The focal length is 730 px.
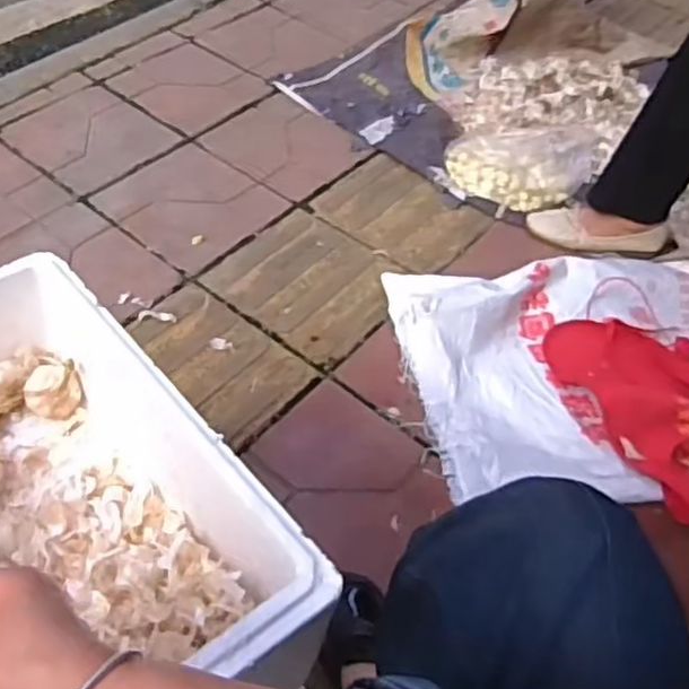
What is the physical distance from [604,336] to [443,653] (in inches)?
34.07

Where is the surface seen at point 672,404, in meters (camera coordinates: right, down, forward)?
(0.464, 0.084, 1.182)

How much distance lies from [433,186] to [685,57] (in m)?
0.473

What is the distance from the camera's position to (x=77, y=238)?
1277mm

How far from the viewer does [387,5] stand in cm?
205.0

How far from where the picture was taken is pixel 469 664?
0.530 meters

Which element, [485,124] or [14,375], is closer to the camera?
[14,375]

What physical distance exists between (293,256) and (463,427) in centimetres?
44.1

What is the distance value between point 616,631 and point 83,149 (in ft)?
4.324

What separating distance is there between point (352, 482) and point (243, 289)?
402mm

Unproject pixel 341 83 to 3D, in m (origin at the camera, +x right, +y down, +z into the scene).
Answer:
(-0.017, -0.630, 1.752)

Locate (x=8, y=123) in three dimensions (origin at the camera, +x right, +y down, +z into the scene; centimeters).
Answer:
(-73.3, -48.6, 146.7)

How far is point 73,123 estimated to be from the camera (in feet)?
4.885

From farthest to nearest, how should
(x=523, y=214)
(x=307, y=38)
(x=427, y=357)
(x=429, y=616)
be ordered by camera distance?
1. (x=307, y=38)
2. (x=523, y=214)
3. (x=427, y=357)
4. (x=429, y=616)

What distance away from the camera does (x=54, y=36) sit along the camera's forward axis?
1.802m

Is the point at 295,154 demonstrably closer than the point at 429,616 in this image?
No

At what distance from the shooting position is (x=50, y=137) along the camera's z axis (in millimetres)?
1450

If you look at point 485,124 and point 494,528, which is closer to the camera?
point 494,528

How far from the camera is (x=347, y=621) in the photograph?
0.914 meters

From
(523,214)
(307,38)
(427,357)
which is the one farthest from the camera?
(307,38)

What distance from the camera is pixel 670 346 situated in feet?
4.360

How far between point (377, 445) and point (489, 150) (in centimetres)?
76.7

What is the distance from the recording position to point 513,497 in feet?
1.855
